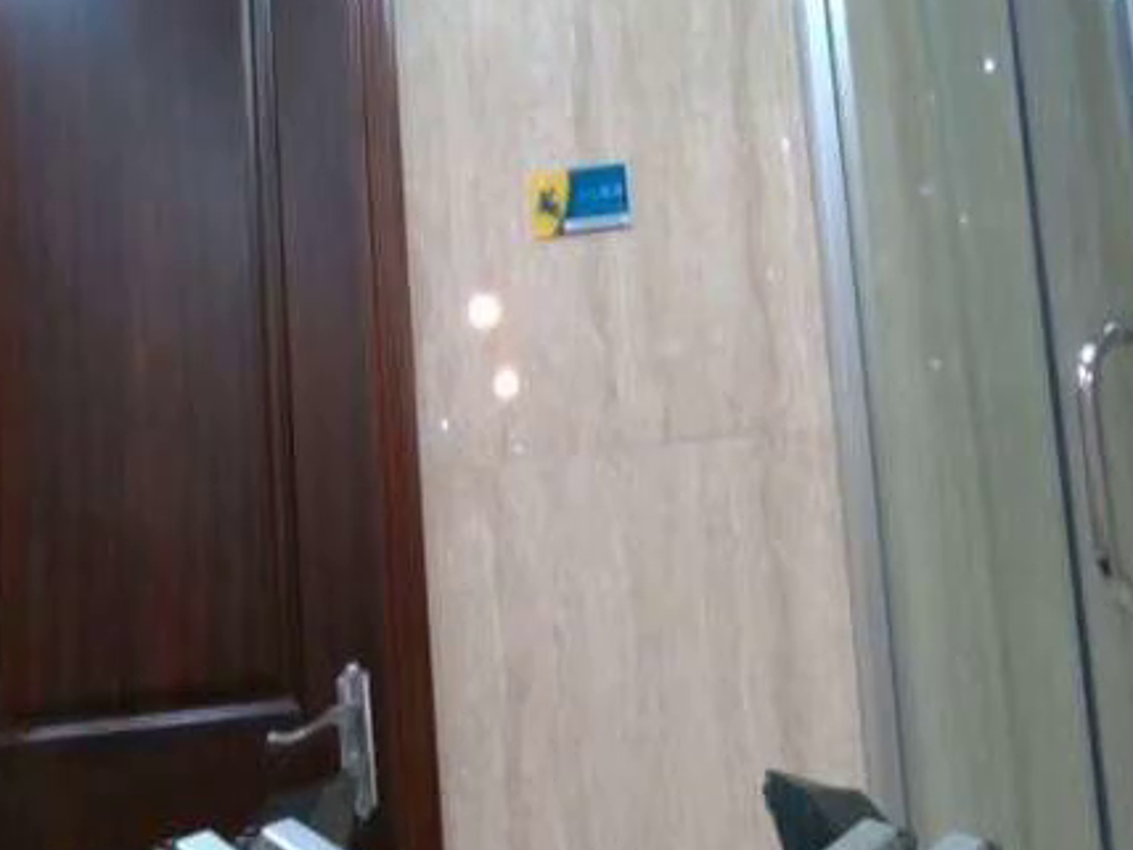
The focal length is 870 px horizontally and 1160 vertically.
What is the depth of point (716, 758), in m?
1.031
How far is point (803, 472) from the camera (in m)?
1.059
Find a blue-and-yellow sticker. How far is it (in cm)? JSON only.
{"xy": [583, 199], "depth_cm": 109.7}
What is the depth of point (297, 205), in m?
1.206
